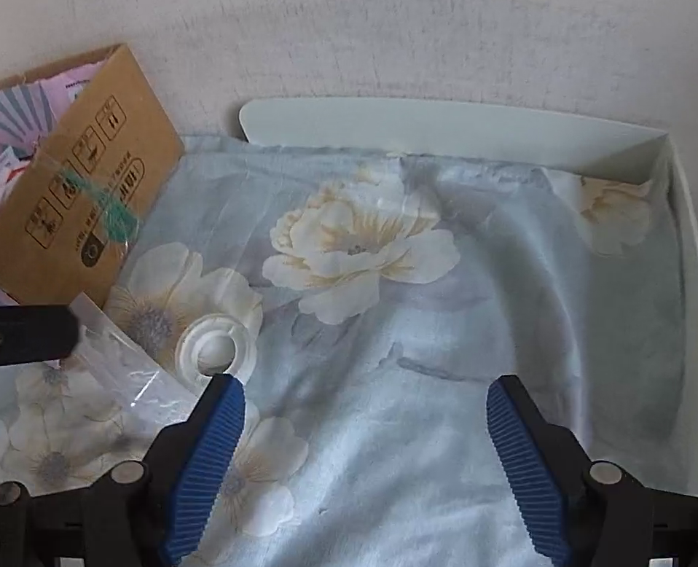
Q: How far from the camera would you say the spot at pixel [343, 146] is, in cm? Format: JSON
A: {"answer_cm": 26.8}
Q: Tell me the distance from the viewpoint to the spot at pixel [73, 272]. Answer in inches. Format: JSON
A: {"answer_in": 8.7}
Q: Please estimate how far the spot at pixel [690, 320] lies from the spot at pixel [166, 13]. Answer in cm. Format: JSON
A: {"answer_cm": 32.1}
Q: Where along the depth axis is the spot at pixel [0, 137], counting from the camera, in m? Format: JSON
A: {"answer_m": 0.331}
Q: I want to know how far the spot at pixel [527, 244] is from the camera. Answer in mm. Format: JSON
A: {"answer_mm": 203}
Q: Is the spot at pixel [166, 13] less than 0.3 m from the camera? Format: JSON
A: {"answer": true}
